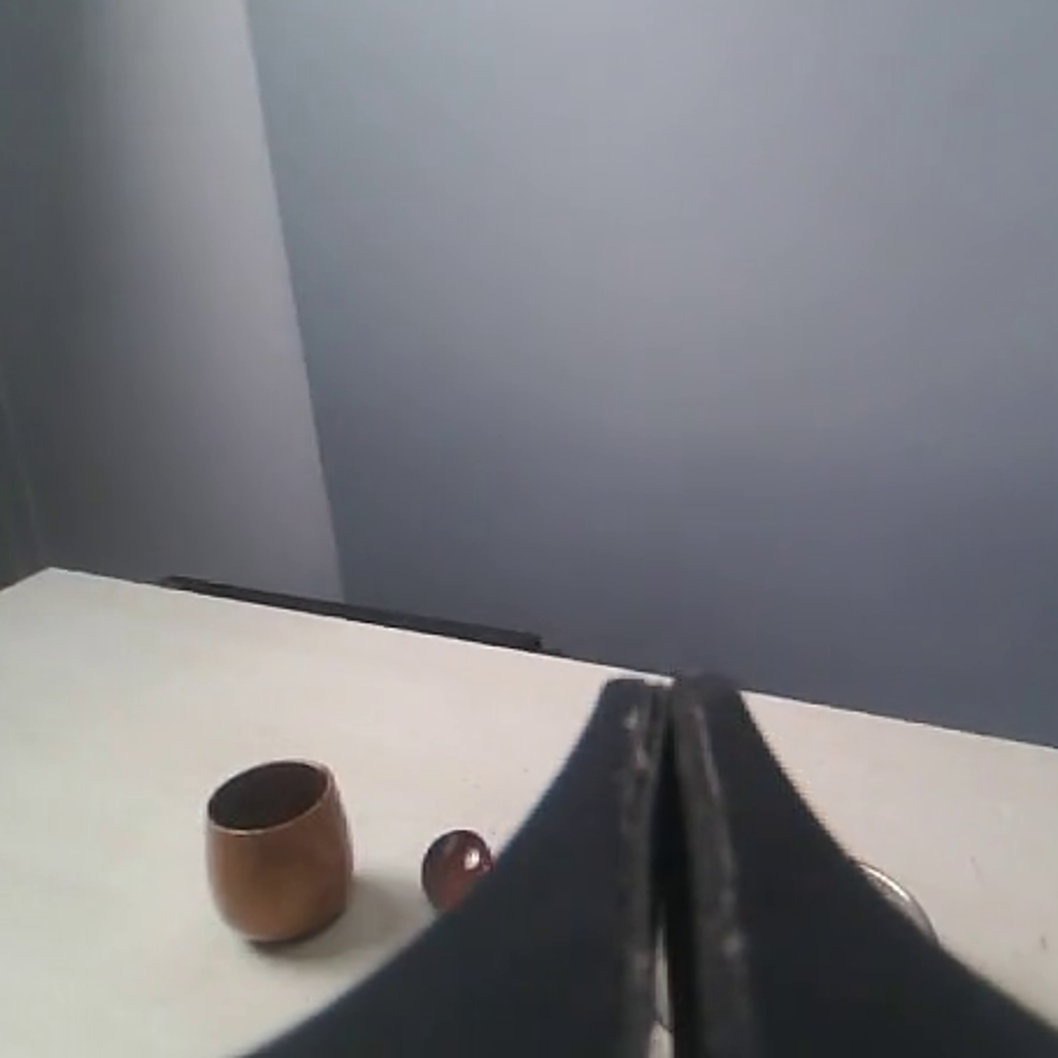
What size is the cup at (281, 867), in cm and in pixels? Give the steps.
Physical size: about 9.8 cm
Edge pixels: (261, 766), (296, 942)
Size in the image = sqrt((296 - 261)^2 + (942 - 766)^2) = 179 px
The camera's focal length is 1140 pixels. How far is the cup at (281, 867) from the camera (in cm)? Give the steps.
Distance = focal length * physical size / size in the image = 1140 * 9.8 / 179 = 62.4 cm
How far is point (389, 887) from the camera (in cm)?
66.8
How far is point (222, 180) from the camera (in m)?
1.325
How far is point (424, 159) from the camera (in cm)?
117.2
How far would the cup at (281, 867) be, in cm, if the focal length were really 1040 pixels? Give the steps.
Distance = focal length * physical size / size in the image = 1040 * 9.8 / 179 = 56.9 cm
